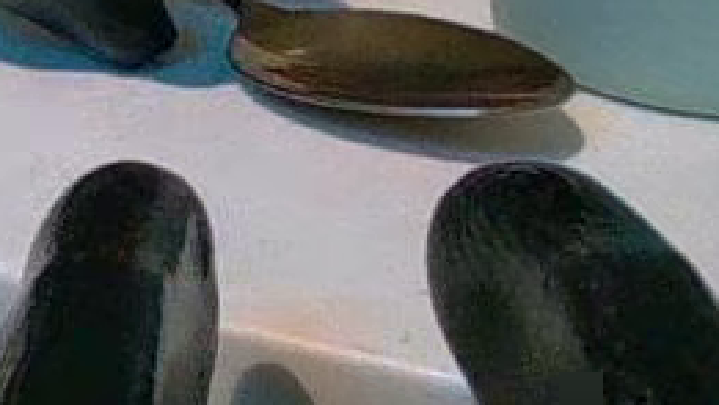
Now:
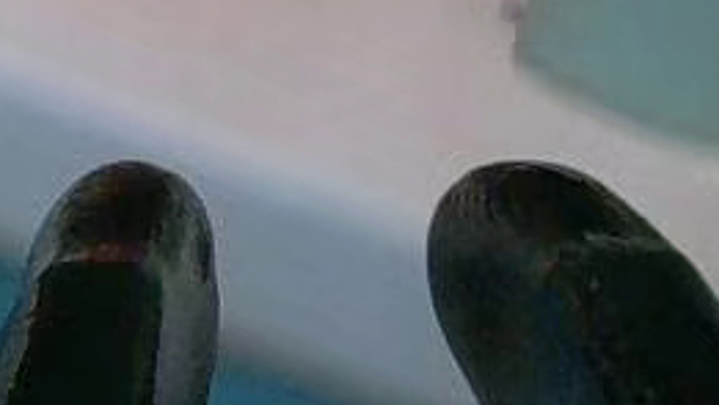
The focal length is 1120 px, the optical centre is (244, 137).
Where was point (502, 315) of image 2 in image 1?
on the gripper
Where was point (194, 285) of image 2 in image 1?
on the gripper
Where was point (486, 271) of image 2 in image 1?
on the gripper
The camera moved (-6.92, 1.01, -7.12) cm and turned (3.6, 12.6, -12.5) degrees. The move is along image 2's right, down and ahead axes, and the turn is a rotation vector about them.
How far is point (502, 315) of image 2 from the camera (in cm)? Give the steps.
Same point in image 1: it moves with the camera, so can't triangulate
Estimated depth ≈ 9.0 cm
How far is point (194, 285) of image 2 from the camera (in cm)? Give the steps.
Same point in image 1: it moves with the camera, so can't triangulate
Estimated depth ≈ 9.5 cm
